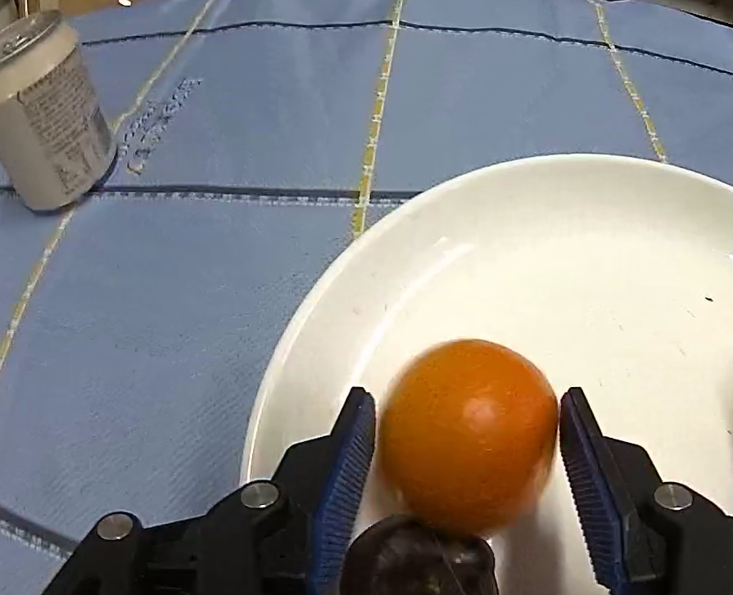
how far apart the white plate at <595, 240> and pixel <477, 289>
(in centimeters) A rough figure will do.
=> 6
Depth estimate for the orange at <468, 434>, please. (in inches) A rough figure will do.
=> 4
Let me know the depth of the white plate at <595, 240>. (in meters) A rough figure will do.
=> 0.18
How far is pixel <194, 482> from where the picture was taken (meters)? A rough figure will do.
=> 0.16
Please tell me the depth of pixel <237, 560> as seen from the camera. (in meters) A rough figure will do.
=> 0.07
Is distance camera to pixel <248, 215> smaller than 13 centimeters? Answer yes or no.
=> no
